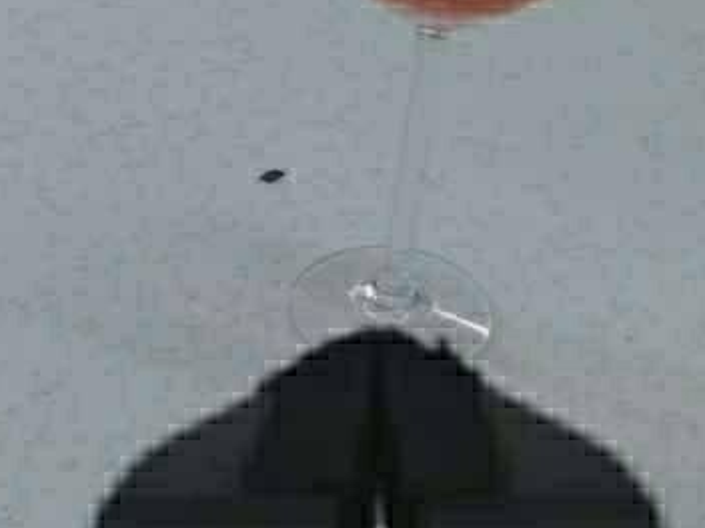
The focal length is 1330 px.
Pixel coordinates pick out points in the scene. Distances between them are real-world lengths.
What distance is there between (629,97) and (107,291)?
262mm

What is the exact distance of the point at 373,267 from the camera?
46.1cm

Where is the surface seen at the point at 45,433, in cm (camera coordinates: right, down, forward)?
(-8.8, 4.9, 38.2)

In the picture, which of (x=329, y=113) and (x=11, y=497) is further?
(x=329, y=113)

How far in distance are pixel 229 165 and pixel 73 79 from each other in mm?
95

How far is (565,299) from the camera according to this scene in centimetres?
45.3

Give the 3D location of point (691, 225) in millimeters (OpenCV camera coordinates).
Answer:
(128, -15, 497)

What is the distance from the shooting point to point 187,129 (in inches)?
21.06

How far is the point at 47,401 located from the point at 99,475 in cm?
3.6

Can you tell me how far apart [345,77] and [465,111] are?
5.7 centimetres

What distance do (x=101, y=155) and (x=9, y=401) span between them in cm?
14.6

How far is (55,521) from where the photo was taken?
0.354 metres

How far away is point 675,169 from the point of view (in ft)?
1.746

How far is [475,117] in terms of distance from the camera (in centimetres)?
55.9

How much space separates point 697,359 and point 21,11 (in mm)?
353

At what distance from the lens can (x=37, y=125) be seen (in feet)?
1.733

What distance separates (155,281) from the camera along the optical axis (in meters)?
0.447

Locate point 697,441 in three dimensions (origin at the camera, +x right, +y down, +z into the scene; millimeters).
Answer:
(105, 54, 396)

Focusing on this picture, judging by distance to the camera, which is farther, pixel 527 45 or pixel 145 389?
pixel 527 45

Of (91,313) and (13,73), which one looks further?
(13,73)

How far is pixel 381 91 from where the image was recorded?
0.572 m
